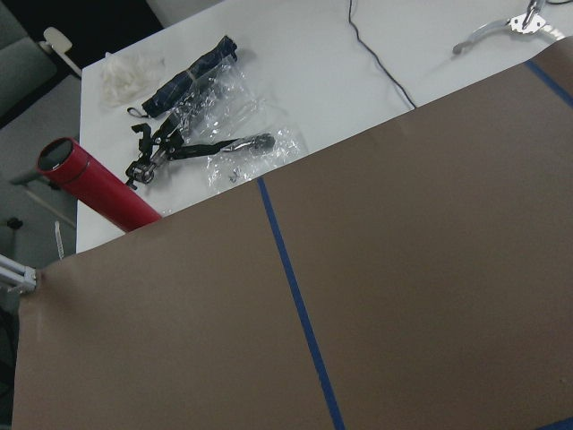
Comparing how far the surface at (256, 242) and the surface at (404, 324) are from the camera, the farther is the surface at (256, 242).
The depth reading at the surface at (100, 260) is 24 in.
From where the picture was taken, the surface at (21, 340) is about 23 in away.
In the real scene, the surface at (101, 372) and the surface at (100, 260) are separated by 7 in, point to point.
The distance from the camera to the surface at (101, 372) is 20 in.
